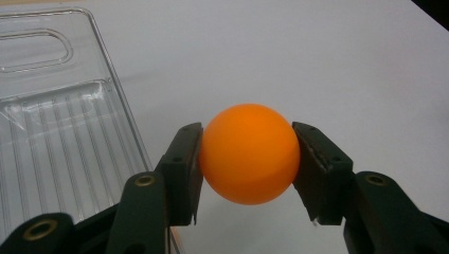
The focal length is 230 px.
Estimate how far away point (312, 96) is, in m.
0.270
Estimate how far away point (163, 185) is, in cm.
6.6
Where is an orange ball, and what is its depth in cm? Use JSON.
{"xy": [240, 163], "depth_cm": 7.5}
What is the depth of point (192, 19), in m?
0.286
